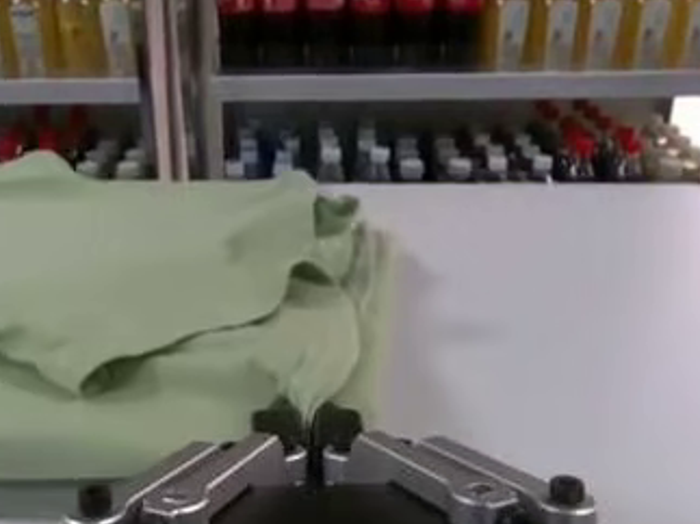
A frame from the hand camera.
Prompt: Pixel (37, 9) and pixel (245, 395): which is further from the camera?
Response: Pixel (37, 9)

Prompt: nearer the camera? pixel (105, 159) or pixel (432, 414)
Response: Pixel (432, 414)

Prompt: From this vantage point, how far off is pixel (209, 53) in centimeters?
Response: 111.2 centimetres

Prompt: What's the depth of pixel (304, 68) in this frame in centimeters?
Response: 115.2 centimetres

